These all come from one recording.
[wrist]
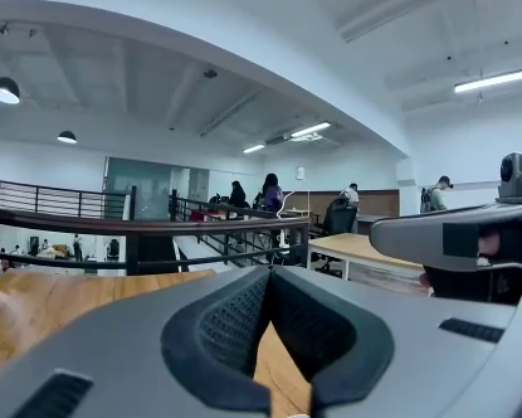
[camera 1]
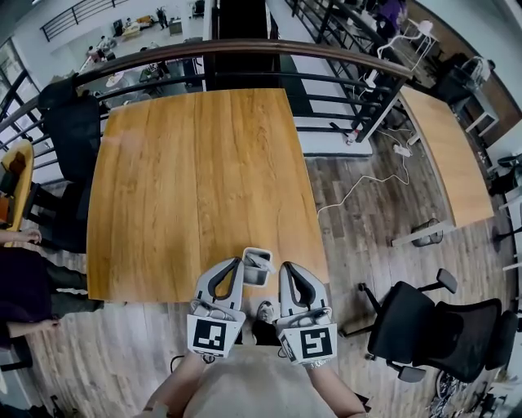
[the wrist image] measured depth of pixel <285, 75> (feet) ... 5
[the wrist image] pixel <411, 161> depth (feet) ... 13
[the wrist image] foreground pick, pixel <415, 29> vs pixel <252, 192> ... pixel <415, 29>
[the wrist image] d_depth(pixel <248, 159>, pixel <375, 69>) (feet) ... 13
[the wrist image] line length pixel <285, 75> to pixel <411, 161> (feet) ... 14
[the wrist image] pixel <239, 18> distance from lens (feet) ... 4
